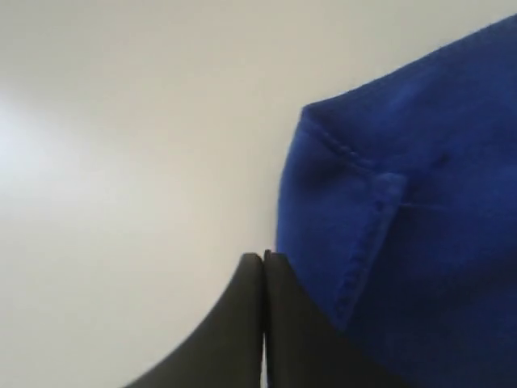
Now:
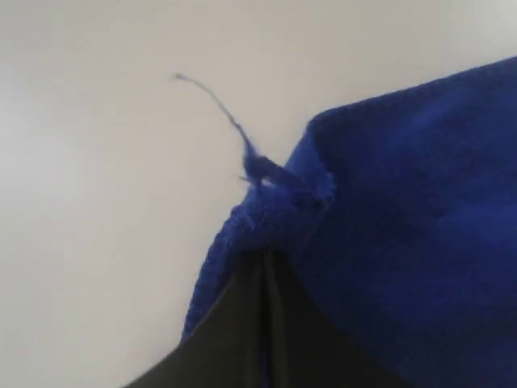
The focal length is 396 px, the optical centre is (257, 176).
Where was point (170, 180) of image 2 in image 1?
[193, 183]
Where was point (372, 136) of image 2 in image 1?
[359, 122]
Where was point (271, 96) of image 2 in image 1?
[272, 101]
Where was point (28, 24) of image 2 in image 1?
[83, 73]
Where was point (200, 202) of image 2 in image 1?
[218, 198]
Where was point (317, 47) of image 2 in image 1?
[310, 52]
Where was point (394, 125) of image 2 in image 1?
[378, 110]
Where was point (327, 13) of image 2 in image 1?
[317, 21]
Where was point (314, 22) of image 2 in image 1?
[306, 31]
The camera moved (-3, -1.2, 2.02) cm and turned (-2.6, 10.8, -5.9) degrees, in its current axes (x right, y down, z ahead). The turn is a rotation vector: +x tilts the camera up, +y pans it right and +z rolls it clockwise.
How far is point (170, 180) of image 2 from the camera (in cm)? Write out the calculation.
Match in image 1: (193, 183)
Lens distortion: small
With the camera's turn undone = (193, 183) rotated by (2.6, -10.8, 5.9) degrees = (114, 154)
Parallax in x = 114 - 170 = -56 px
Pixels from centre = 114 - 257 = -143 px
Depth = (focal length * move right - pixels from centre * move ahead) / parallax = (396 * (-3) - (-143) * 2.02) / (-56) = (-1188 - (-288.86)) / (-56) = -899.14 / (-56) = 16.1 cm
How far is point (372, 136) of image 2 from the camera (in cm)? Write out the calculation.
Match in image 1: (359, 122)
Lens distortion: small
With the camera's turn undone = (359, 122) rotated by (2.6, -10.8, 5.9) degrees = (288, 112)
Parallax in x = 288 - 372 = -84 px
Pixels from centre = 288 - 257 = 31 px
Depth = (focal length * move right - pixels from centre * move ahead) / parallax = (396 * (-3) - 31 * 2.02) / (-84) = (-1188 - 62.62) / (-84) = -1250.62 / (-84) = 14.9 cm
